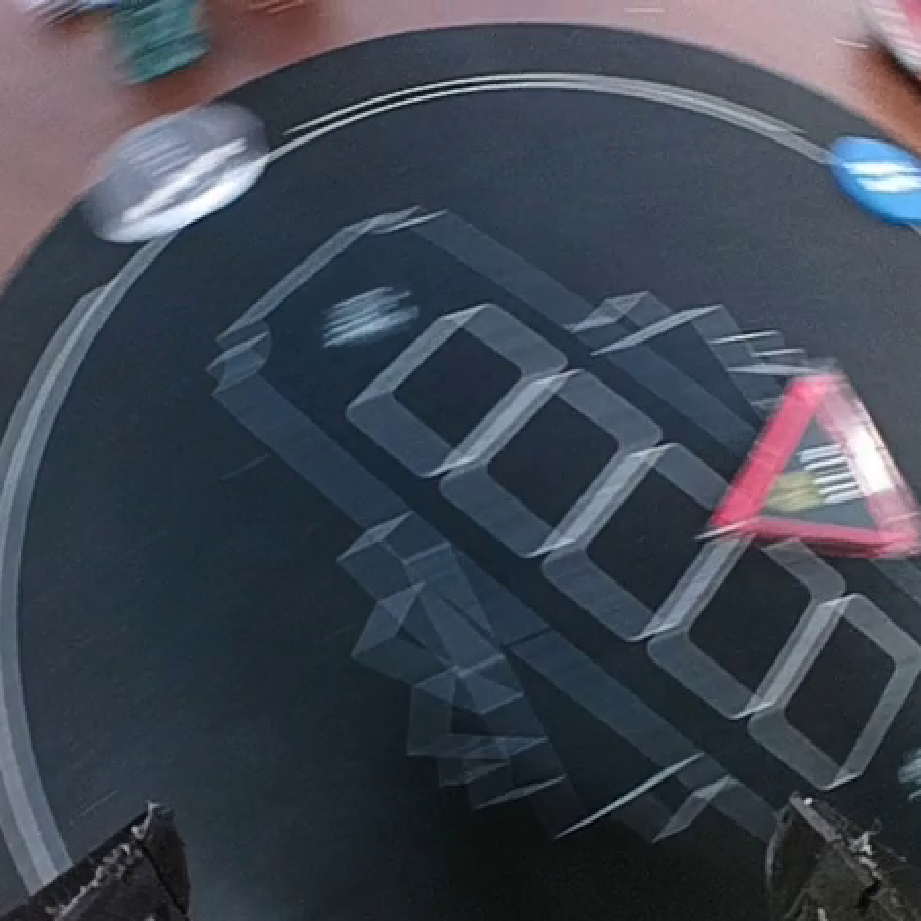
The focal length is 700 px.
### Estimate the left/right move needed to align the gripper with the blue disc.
Something like 174 millimeters right.

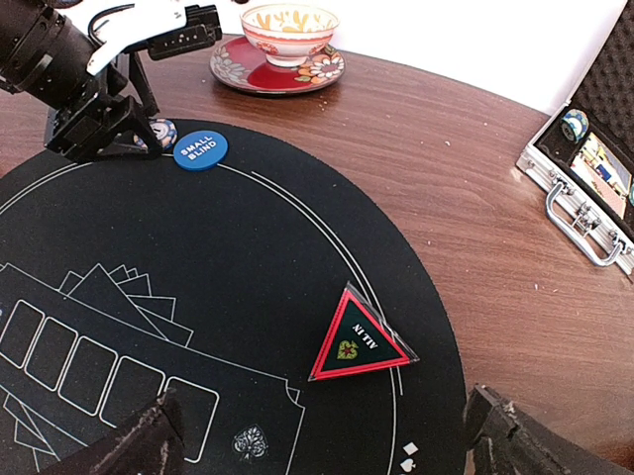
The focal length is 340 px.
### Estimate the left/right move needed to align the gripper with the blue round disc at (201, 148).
Something like 107 millimeters left.

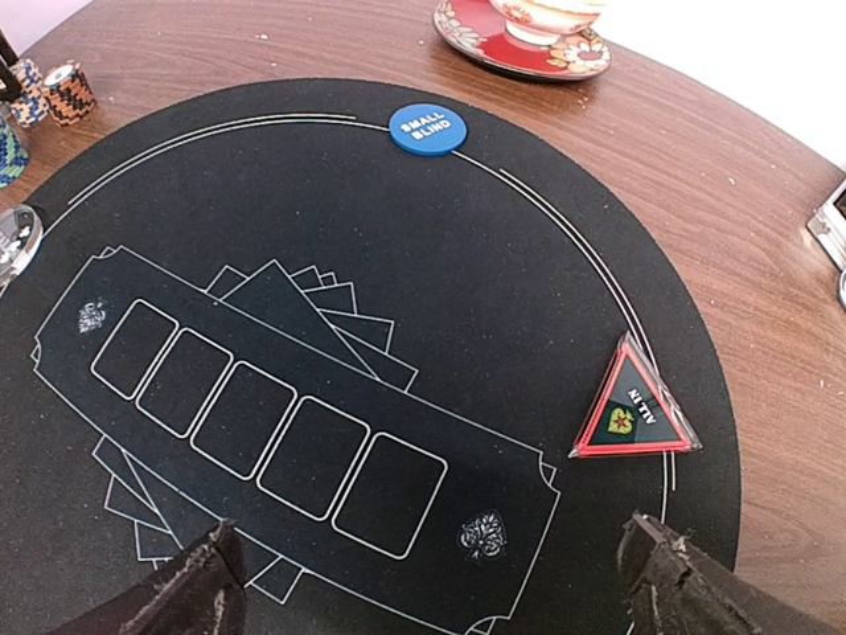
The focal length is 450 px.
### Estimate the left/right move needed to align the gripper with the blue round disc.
Something like 5 millimeters left.

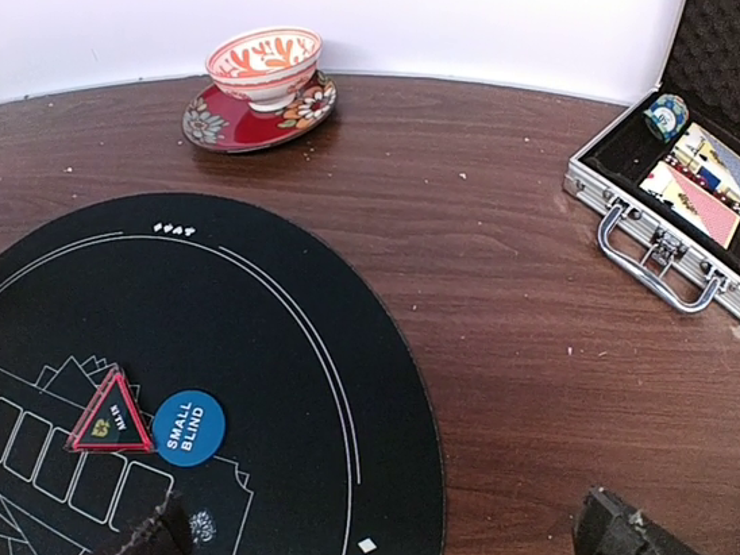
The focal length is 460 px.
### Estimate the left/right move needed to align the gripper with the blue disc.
Something like 117 millimeters left.

